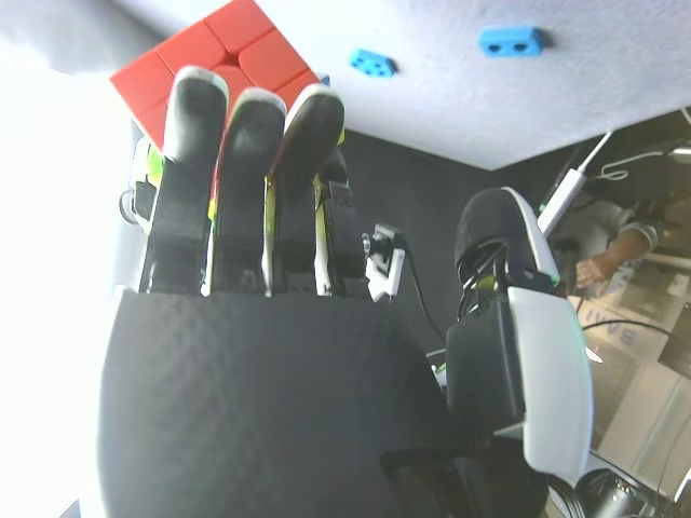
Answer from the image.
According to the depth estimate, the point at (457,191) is 86 centimetres from the camera.
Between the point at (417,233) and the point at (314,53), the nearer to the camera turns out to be the point at (314,53).
